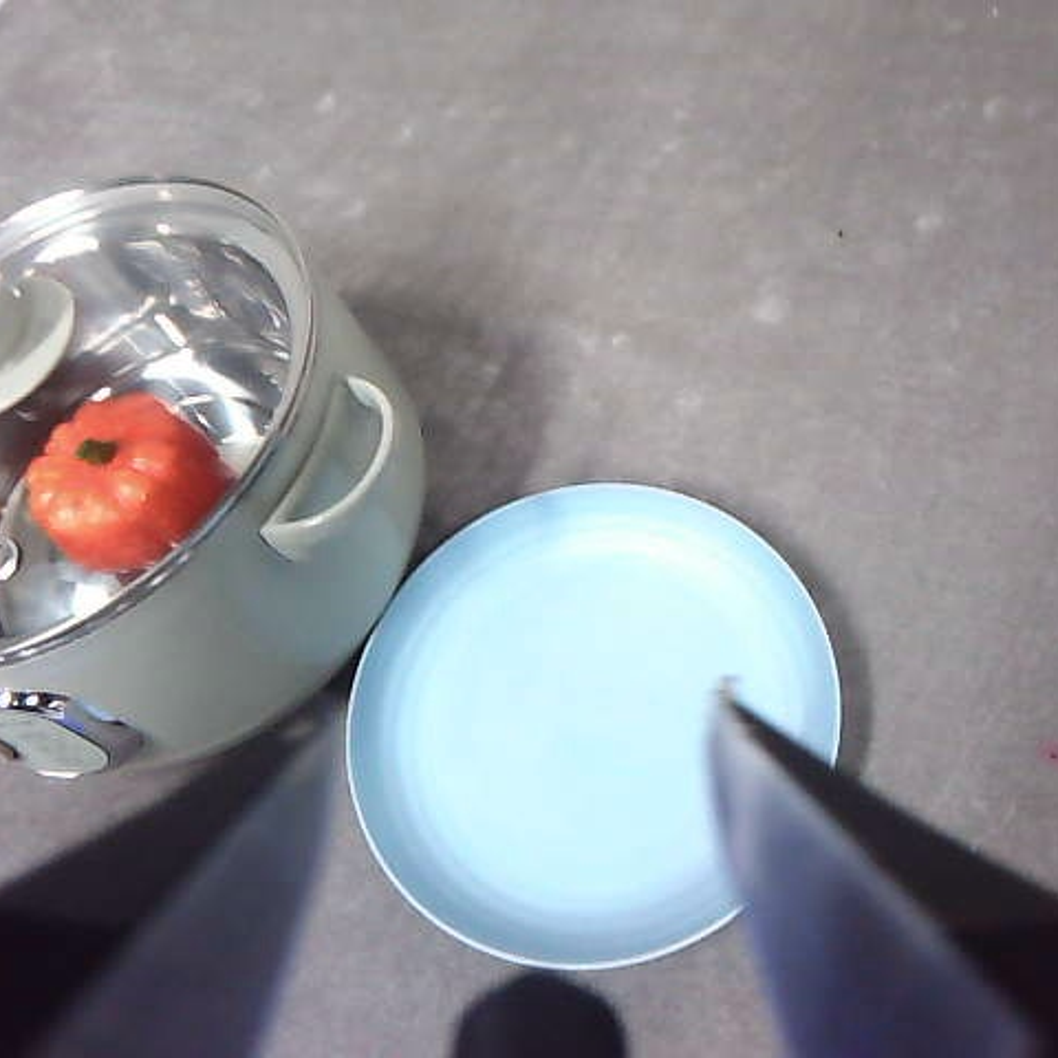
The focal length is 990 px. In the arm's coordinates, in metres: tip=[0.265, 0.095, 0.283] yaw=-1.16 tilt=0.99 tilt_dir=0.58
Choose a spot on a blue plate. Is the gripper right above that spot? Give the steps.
Blue plate: pixel (538, 673)
Where the gripper would land: (700, 1019)
Offset right in the picture ≈ -0.055 m
Offset up in the picture ≈ 0.133 m
Picture right, in the arm's axes = (cos(yaw), sin(yaw)) = (cos(-1.16), sin(-1.16)) = (0.399, -0.917)
Picture up, in the arm's axes = (-sin(yaw), cos(yaw)) = (0.917, 0.399)
Move = offset right · picture right + offset up · picture up = -0.055 · (0.399, -0.917) + 0.133 · (0.917, 0.399) = (0.100, 0.104) m
New position = tip + move = (0.265, 0.095) + (0.100, 0.104) = (0.365, 0.199) m
Distance to move = √(0.100² + 0.104²) = 0.144 m
Lined up (within 0.02 m)? 0.144 ≥ 0.02, so no
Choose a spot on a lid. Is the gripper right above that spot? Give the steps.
Lid: pixel (166, 292)
Where the gripper would land: (700, 1019)
Offset right in the picture ≈ -0.214 m
Offset up in the picture ≈ 0.302 m
Picture right, in the arm's axes = (cos(yaw), sin(yaw)) = (cos(-1.16), sin(-1.16)) = (0.399, -0.917)
Picture up, in the arm's axes = (-sin(yaw), cos(yaw)) = (0.917, 0.399)
Move = offset right · picture right + offset up · picture up = -0.214 · (0.399, -0.917) + 0.302 · (0.917, 0.399) = (0.192, 0.317) m
New position = tip + move = (0.265, 0.095) + (0.192, 0.317) = (0.457, 0.412) m
Distance to move = √(0.192² + 0.317²) = 0.371 m
Lined up (within 0.02 m)? 0.371 ≥ 0.02, so no
